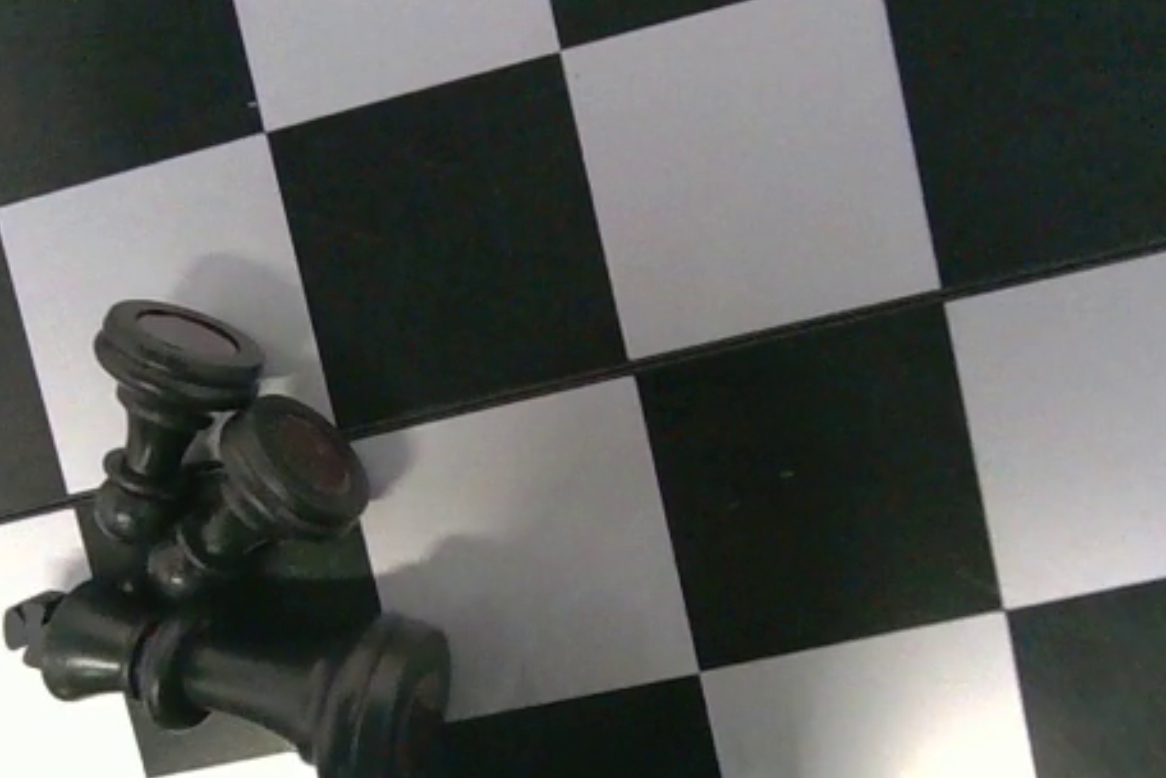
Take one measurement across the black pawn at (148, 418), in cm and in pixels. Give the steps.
Actual size ≈ 2.4 cm
Opposite edges: (97, 522), (200, 316)
Apparent size = √((200 - 97)² + (522 - 316)²) = 230 px
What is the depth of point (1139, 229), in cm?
9.6
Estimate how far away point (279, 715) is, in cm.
9.4
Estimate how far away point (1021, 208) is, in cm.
9.7
